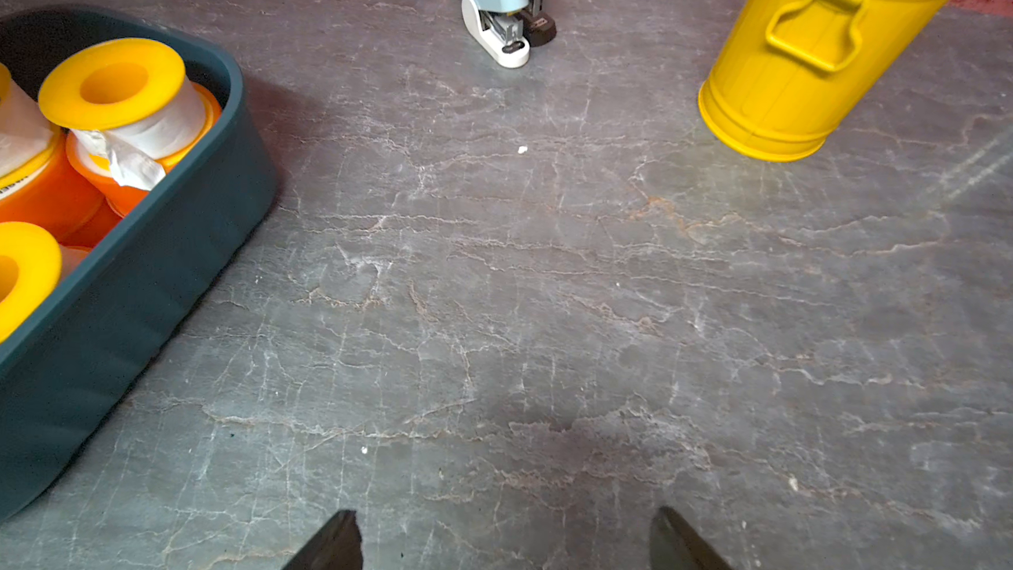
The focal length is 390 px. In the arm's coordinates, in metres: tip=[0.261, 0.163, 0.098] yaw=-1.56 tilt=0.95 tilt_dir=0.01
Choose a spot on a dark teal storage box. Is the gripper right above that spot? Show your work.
Dark teal storage box: pixel (110, 341)
Where the gripper would land: (501, 533)
Gap right in the image: about -0.170 m
Gap up in the image: about 0.068 m
Image right, in the arm's axes = (cos(yaw), sin(yaw)) = (cos(-1.56), sin(-1.56)) = (0.011, -1.000)
Image up, in the arm's axes = (-sin(yaw), cos(yaw)) = (1.000, 0.011)
Move = gap right * image right + gap up * image up = -0.170 * (0.011, -1.000) + 0.068 * (1.000, 0.011) = (0.066, 0.171) m
New position = tip + move = (0.261, 0.163) + (0.066, 0.171) = (0.327, 0.334) m
Length of the move = sqrt(0.066^2 + 0.171^2) = 0.183 m
Lined up (within 0.02 m)? 0.183 >= 0.02, so no
